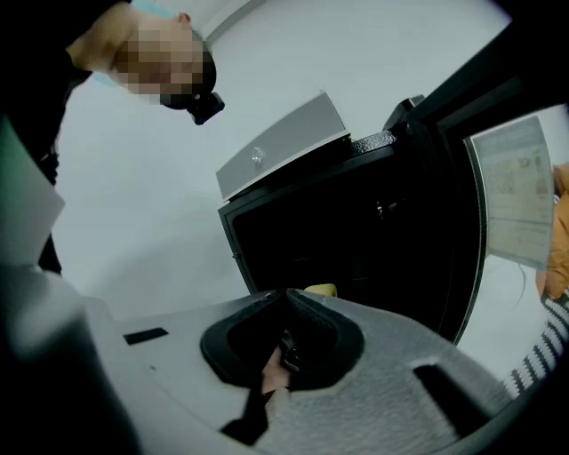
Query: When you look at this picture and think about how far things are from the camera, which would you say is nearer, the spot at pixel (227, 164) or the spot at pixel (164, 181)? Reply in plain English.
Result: Comparing how far the spot at pixel (227, 164) and the spot at pixel (164, 181) are from the camera, the nearer is the spot at pixel (227, 164).
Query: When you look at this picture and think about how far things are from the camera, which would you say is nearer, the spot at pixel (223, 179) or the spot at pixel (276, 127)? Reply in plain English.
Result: Comparing how far the spot at pixel (223, 179) and the spot at pixel (276, 127) are from the camera, the nearer is the spot at pixel (276, 127).
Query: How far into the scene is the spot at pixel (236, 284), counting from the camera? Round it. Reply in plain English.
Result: From the lens, the spot at pixel (236, 284) is about 61cm away.
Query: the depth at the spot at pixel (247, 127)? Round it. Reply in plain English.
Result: The spot at pixel (247, 127) lies at roughly 54cm from the camera.
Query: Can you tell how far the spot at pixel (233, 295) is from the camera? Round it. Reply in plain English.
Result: In this image, the depth of the spot at pixel (233, 295) is roughly 58cm.
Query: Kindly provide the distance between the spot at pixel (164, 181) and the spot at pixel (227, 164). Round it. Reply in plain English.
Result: Straight-line distance, the spot at pixel (164, 181) to the spot at pixel (227, 164): 44cm.
